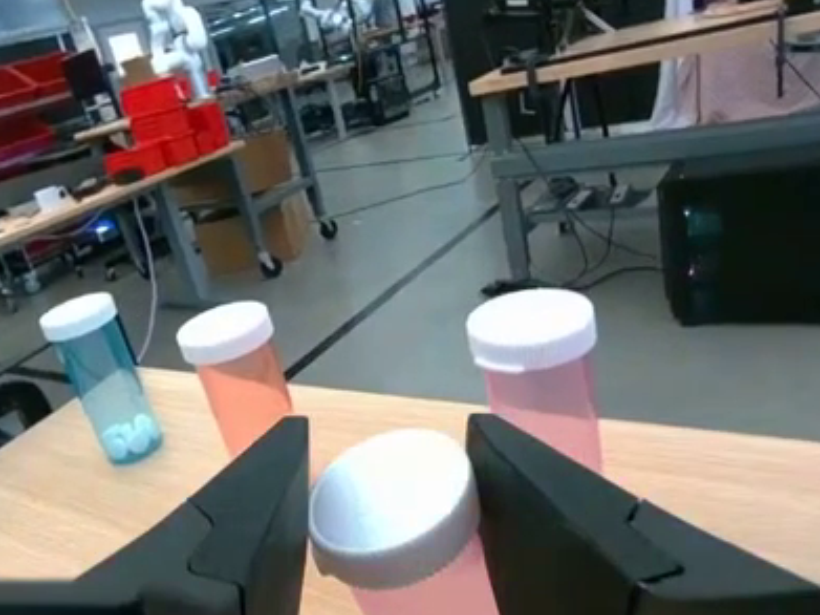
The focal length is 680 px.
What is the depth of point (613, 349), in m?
2.178
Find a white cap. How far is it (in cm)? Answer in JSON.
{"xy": [393, 513], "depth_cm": 9.7}
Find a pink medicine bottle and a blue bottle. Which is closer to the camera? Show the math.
Pink medicine bottle: pixel (225, 338), depth ≈ 18.6 cm
Blue bottle: pixel (80, 328), depth ≈ 23.8 cm
Comparison: 18.6 < 23.8
Closer: pink medicine bottle
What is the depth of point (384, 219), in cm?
414.5
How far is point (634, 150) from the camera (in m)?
2.239
